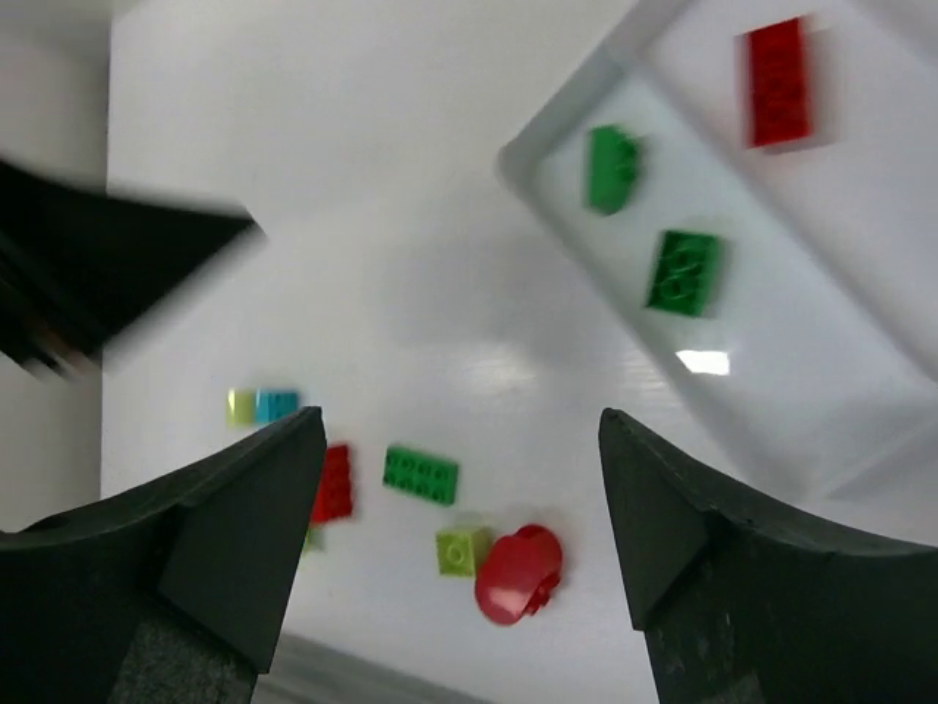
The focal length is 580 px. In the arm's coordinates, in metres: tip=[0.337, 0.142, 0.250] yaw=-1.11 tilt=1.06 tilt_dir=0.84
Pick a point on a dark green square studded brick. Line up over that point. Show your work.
Dark green square studded brick: pixel (683, 272)
Spot straight below the gripper: (690, 405)
Gap right in the image ≈ 0.005 m
Gap up in the image ≈ 0.076 m
Image right, in the arm's axes = (cos(yaw), sin(yaw)) = (cos(-1.11), sin(-1.11)) = (0.445, -0.896)
Image up, in the arm's axes = (-sin(yaw), cos(yaw)) = (0.896, 0.445)
Move = gap right · image right + gap up · image up = 0.005 · (0.445, -0.896) + 0.076 · (0.896, 0.445) = (0.070, 0.029) m
Target = tip + move = (0.337, 0.142) + (0.070, 0.029) = (0.407, 0.171) m
Distance to move = √(0.070² + 0.029²) = 0.076 m
Lined up already (within 0.02 m)? 0.076 ≥ 0.02, so no
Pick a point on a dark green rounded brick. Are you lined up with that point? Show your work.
Dark green rounded brick: pixel (613, 166)
Spot straight below the gripper: (690, 405)
Gap right in the image ≈ -0.033 m
Gap up in the image ≈ 0.141 m
Image right, in the arm's axes = (cos(yaw), sin(yaw)) = (cos(-1.11), sin(-1.11)) = (0.445, -0.896)
Image up, in the arm's axes = (-sin(yaw), cos(yaw)) = (0.896, 0.445)
Move = gap right · image right + gap up · image up = -0.033 · (0.445, -0.896) + 0.141 · (0.896, 0.445) = (0.112, 0.092) m
Target = tip + move = (0.337, 0.142) + (0.112, 0.092) = (0.449, 0.234) m
Distance to move = √(0.112² + 0.092²) = 0.145 m
Lined up (within 0.02 m)? 0.145 ≥ 0.02, so no
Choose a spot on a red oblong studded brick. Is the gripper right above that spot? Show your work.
Red oblong studded brick: pixel (776, 81)
Spot straight below the gripper: (690, 405)
Gap right in the image ≈ 0.055 m
Gap up in the image ≈ 0.170 m
Image right, in the arm's axes = (cos(yaw), sin(yaw)) = (cos(-1.11), sin(-1.11)) = (0.445, -0.896)
Image up, in the arm's axes = (-sin(yaw), cos(yaw)) = (0.896, 0.445)
Move = gap right · image right + gap up · image up = 0.055 · (0.445, -0.896) + 0.170 · (0.896, 0.445) = (0.177, 0.026) m
Target = tip + move = (0.337, 0.142) + (0.177, 0.026) = (0.514, 0.168) m
Distance to move = √(0.177² + 0.026²) = 0.179 m
Lined up (within 0.02 m)? 0.179 ≥ 0.02, so no
